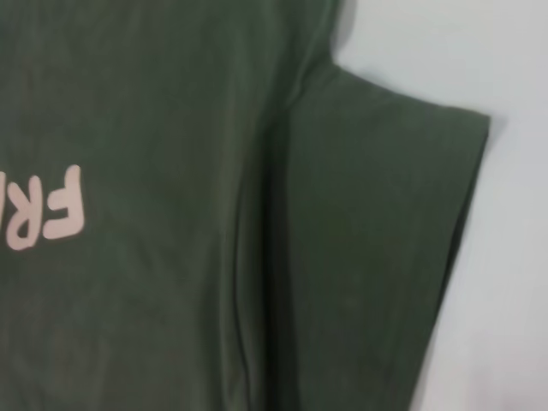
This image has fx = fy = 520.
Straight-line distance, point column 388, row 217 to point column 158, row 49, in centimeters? 19.8 cm
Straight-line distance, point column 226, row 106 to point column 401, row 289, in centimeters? 15.0 cm
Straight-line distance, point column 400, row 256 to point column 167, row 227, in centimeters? 13.8 cm
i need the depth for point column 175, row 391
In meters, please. 0.278 m
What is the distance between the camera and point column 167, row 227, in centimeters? 30.7 cm
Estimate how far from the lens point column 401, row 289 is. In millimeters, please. 243 mm
